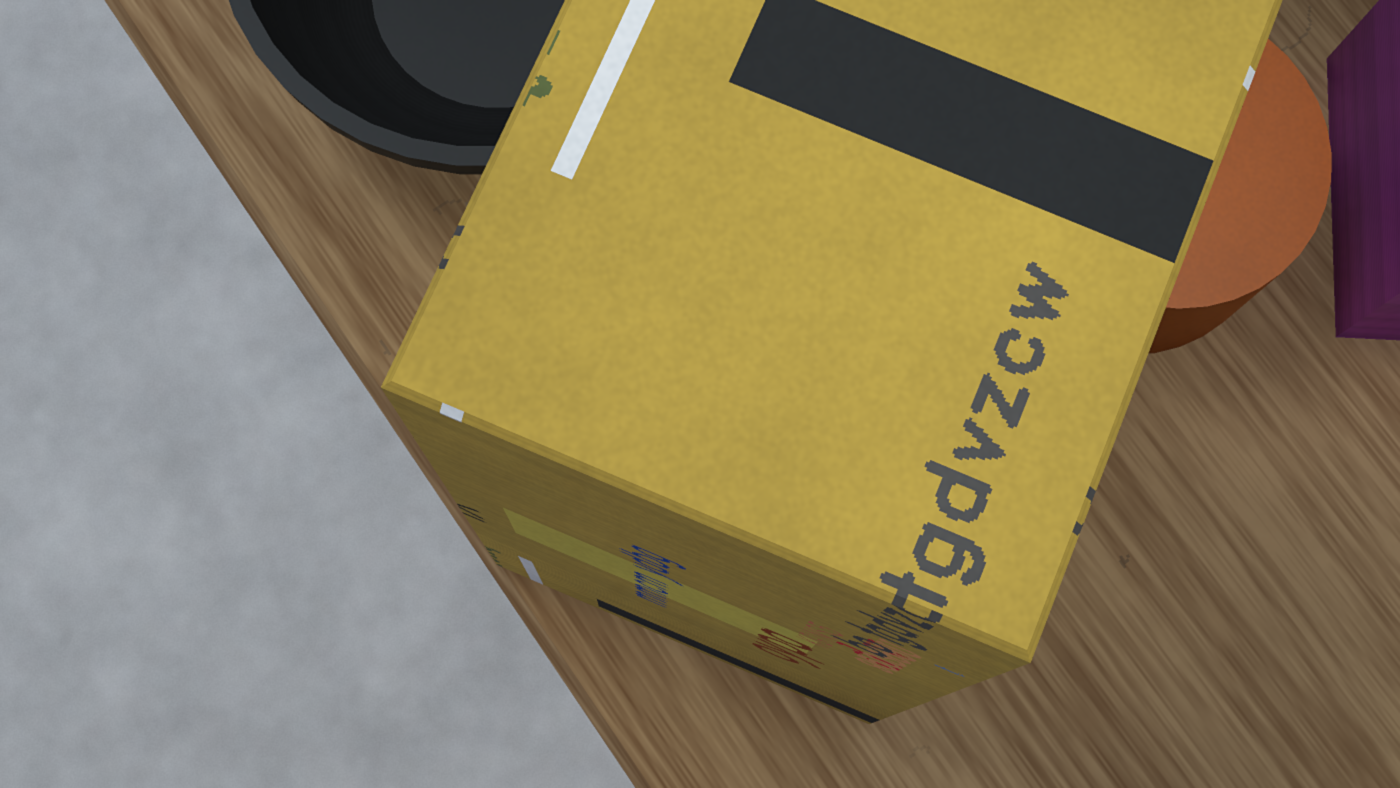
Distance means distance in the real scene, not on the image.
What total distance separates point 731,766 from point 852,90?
139mm

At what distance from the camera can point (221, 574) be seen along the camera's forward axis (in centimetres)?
105.7

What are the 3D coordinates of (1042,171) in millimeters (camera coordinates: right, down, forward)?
(32, -21, 170)

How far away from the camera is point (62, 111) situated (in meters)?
1.115

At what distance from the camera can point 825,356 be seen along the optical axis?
166mm

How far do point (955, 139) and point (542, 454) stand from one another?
0.048 meters

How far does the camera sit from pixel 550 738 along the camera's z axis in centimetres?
104.1

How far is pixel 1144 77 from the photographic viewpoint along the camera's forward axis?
0.172 meters

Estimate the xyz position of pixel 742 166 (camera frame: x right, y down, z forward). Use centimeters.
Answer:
(0.4, -2.1, 17.0)

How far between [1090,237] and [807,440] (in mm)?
32

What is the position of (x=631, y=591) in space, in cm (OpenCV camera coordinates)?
(-0.9, 2.6, 24.2)

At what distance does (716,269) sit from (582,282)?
0.012 meters

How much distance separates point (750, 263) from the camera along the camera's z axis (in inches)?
6.60

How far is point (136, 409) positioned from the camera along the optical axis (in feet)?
3.531

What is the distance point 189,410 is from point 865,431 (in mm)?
964

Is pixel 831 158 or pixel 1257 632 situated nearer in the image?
pixel 831 158

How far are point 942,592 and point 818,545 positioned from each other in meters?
0.012

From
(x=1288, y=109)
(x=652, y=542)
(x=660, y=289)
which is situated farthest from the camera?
(x=1288, y=109)

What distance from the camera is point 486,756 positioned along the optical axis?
103.8 centimetres

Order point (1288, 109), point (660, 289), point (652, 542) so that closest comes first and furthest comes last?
point (660, 289)
point (652, 542)
point (1288, 109)

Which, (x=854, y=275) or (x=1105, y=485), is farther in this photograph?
(x=1105, y=485)

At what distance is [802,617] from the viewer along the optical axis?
195 millimetres

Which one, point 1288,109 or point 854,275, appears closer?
point 854,275
